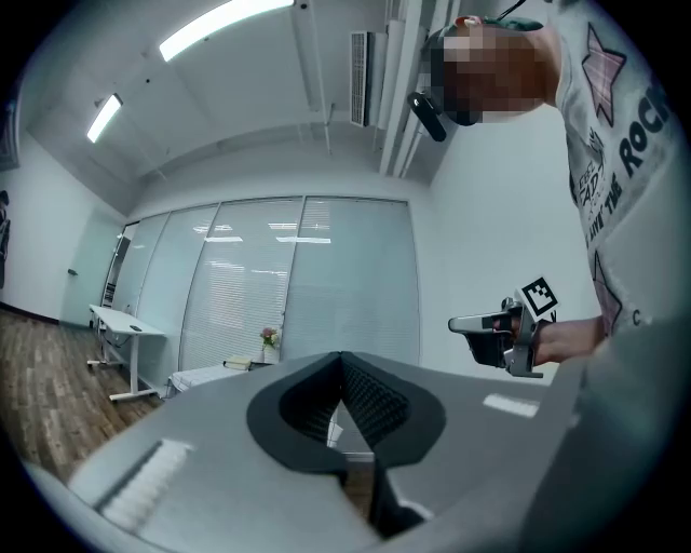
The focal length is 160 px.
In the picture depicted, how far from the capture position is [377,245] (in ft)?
4.805

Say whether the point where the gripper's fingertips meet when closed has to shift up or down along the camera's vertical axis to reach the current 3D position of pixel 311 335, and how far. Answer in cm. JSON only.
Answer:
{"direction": "down", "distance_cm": 42.2}

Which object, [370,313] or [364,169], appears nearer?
[370,313]

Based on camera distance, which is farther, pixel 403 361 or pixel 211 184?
pixel 211 184

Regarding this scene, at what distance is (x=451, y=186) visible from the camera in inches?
50.61

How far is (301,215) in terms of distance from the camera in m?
1.573

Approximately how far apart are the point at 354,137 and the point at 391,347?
2.771m

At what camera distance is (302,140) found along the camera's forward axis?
2.002 metres

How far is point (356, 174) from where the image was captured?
69.37 inches

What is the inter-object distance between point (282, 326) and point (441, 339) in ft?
4.260

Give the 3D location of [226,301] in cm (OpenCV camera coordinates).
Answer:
(-106.9, 25.4, 128.7)

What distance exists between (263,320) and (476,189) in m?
1.983

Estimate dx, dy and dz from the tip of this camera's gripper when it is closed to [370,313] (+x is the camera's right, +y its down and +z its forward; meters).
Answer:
(0.209, 0.263, 1.152)

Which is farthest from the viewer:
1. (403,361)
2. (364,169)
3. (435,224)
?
(364,169)

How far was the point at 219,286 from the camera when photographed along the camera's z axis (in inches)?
52.53

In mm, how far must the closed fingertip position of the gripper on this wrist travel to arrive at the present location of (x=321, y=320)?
1188

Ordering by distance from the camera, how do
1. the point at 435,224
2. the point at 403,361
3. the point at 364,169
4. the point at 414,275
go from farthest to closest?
the point at 364,169, the point at 435,224, the point at 414,275, the point at 403,361

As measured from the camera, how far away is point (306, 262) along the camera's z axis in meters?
1.404

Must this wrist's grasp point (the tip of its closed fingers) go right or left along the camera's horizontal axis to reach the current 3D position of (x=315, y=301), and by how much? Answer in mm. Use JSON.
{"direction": "left", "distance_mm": 232}

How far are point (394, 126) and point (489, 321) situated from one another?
1837mm

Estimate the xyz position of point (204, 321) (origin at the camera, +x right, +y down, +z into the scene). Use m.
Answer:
(-1.305, 0.445, 1.225)

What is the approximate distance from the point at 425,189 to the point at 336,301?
1.681 metres

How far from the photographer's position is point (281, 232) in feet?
4.959

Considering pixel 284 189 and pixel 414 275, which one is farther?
pixel 284 189

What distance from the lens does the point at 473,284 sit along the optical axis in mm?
1023

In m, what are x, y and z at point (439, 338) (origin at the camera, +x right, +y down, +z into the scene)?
(0.798, 0.535, 1.181)

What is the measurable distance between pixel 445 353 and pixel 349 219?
149.2 centimetres
